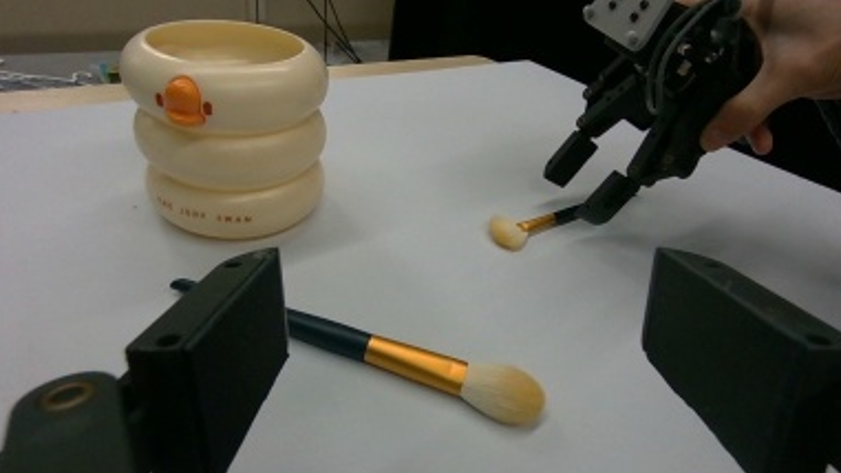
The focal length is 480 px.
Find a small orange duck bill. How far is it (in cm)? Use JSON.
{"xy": [186, 100], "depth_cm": 21.4}
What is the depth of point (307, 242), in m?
0.28
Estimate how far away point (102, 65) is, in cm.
192.0
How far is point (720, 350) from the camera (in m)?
0.08
